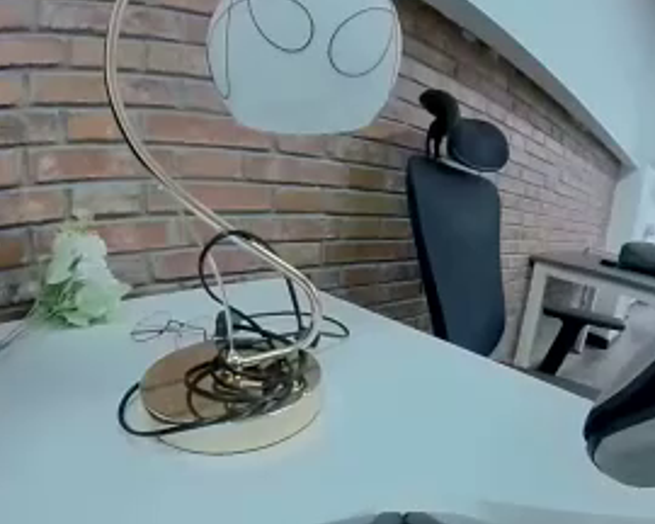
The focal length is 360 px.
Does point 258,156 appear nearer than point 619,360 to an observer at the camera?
Yes

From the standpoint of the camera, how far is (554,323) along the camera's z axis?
191.1 centimetres

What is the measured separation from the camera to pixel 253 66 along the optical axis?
0.214 m

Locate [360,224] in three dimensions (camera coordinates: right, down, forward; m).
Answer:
(0.078, -0.093, 0.900)

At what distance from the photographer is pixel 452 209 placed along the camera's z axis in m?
0.786

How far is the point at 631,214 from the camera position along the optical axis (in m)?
2.168

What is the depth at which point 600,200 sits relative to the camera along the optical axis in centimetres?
204.7

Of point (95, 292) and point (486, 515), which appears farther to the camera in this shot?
point (95, 292)

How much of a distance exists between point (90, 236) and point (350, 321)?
0.380m

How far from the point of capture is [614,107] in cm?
156.6

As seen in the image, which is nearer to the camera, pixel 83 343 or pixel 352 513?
pixel 352 513

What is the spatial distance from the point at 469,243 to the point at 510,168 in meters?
0.636

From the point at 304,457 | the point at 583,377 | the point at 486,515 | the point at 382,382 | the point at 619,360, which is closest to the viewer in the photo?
the point at 486,515

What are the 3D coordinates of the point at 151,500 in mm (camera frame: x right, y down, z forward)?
(-112, 135, 185)

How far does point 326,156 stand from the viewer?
0.812 m

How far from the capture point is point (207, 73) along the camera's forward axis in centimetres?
64.1

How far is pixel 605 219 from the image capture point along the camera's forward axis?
86.55 inches

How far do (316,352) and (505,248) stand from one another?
1.211 meters

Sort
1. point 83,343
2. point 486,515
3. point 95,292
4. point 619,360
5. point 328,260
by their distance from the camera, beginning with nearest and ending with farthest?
point 486,515, point 83,343, point 95,292, point 328,260, point 619,360

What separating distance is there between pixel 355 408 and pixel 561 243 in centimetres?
191.7

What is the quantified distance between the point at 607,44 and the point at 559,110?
488 mm

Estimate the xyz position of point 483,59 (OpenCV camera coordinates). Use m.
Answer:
(0.462, -0.666, 1.056)

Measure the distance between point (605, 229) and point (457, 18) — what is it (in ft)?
7.312
